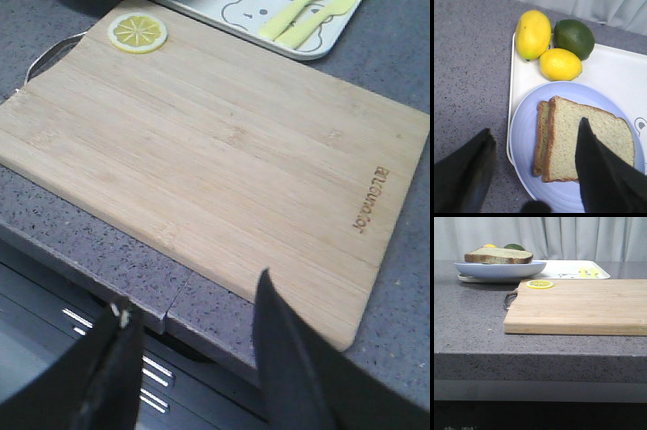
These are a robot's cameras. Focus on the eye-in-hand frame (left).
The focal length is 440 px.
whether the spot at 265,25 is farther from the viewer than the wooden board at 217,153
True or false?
true

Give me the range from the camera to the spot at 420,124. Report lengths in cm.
40.5cm

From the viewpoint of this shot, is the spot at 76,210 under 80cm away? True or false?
true

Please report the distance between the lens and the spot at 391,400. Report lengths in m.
0.069m

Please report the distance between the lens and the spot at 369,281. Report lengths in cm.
32.0cm

